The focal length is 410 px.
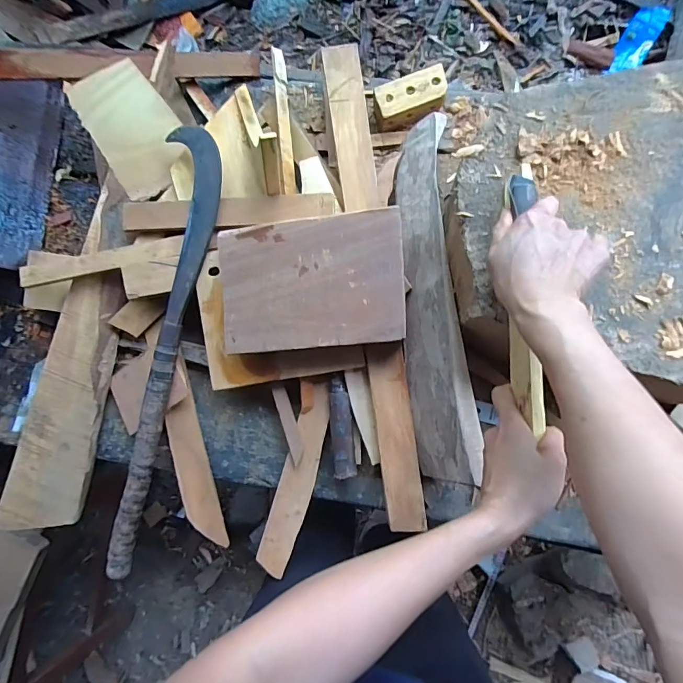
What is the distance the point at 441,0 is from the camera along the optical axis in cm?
123.8

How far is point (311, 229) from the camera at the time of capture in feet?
1.67

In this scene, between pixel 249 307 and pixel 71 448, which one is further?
pixel 71 448

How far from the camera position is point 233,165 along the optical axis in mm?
606

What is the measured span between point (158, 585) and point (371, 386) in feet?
3.75

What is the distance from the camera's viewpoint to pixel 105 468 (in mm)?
1231

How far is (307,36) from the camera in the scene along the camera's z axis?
50.50 inches

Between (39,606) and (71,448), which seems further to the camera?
(39,606)

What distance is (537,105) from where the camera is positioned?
449 millimetres

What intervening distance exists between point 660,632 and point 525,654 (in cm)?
120.8

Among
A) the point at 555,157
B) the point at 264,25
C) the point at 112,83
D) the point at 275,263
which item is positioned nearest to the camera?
the point at 555,157

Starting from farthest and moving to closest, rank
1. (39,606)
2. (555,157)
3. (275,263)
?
1. (39,606)
2. (275,263)
3. (555,157)

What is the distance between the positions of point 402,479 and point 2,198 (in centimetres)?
73.1

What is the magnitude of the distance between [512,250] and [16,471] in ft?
2.43

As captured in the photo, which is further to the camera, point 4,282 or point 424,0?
point 424,0

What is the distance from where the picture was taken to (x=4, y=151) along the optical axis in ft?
2.12

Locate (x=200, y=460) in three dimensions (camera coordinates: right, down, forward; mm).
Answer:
(-205, 173, 602)

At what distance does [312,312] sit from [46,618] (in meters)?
1.34

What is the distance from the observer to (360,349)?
1.816 ft

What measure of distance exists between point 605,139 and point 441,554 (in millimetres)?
442

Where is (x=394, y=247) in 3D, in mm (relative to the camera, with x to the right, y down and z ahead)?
(63, -114, 497)

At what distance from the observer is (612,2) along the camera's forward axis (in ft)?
3.85

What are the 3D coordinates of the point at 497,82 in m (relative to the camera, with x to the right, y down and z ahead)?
(0.452, -0.753, 1.199)
